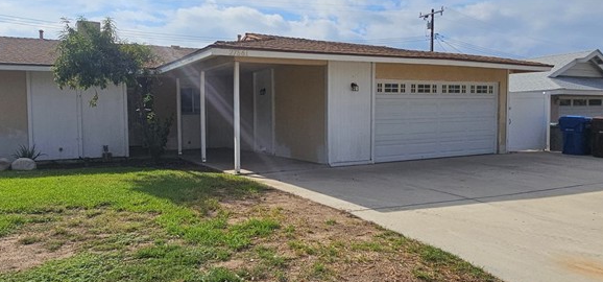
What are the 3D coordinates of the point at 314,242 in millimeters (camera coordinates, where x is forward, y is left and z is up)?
(4915, -116, -1096)

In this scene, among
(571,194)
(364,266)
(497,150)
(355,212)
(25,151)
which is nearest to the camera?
(364,266)

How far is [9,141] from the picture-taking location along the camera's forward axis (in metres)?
11.2

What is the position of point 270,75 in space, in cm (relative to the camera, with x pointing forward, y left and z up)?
(1345, 97, 193)

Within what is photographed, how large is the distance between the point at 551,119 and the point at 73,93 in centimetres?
1772

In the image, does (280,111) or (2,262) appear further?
(280,111)

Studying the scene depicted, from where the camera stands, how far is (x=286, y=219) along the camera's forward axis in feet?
19.1

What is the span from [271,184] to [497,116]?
9.30 meters

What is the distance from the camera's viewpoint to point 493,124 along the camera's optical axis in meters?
14.9

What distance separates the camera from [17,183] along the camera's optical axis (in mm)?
7793

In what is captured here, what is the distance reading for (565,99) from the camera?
2009 centimetres

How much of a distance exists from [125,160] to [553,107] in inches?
659

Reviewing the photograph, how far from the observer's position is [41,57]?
38.3 ft

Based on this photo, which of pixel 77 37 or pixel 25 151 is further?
pixel 25 151

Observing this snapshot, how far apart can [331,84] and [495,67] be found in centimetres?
570

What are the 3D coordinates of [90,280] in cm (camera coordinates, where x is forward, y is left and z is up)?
(350, 172, -113)

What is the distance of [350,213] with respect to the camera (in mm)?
6353

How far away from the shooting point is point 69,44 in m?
9.18

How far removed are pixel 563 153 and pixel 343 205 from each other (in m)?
11.7

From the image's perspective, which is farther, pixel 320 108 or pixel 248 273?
pixel 320 108

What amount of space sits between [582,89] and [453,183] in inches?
517

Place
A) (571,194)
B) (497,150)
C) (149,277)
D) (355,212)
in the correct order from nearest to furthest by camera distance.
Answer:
1. (149,277)
2. (355,212)
3. (571,194)
4. (497,150)

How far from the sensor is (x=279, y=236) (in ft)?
16.6
